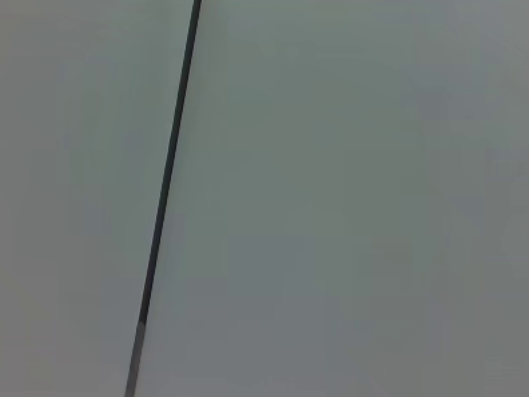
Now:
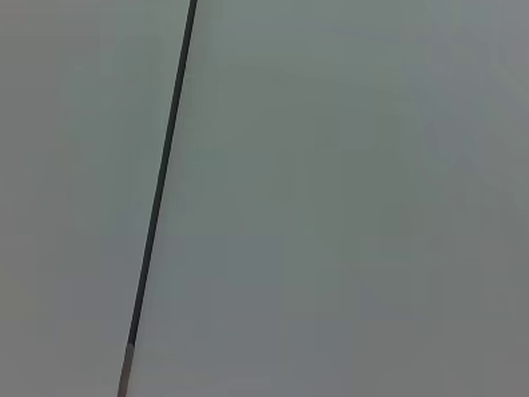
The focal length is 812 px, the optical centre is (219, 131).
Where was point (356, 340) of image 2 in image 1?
[381, 316]
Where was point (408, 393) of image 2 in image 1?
[437, 373]
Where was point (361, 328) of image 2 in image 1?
[387, 304]
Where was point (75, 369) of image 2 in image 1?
[82, 349]
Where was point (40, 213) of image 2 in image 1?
[43, 182]
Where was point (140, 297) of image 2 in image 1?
[151, 272]
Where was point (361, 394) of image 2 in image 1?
[387, 375]
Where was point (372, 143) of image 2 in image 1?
[398, 107]
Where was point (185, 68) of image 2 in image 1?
[196, 27]
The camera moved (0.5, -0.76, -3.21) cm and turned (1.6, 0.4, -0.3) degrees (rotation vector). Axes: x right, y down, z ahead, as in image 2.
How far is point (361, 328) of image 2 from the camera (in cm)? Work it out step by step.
Match in image 1: (387, 304)
Lens distortion: small
Corrected for the turn = (387, 304) rotated by (-1.6, -0.4, 0.3) degrees = (381, 328)
Parallax in x = 381 − 361 = 20 px
Pixels from centre = 381 − 219 = 162 px
Depth = (focal length × move right − pixels from centre × move ahead) / parallax = (812 × 0.5 − 162 × (-3.21)) / 20 = (406 − (-520.02)) / 20 = 926.02 / 20 = 46.3 cm
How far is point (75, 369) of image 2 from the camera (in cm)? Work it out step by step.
Match in image 1: (82, 349)
Lens distortion: small
Corrected for the turn = (82, 349) rotated by (-1.6, -0.4, 0.3) degrees = (74, 373)
Parallax in y = 373 − 369 = 4 px, too small to triangulate
Depth by eye ≈ 43.0 cm
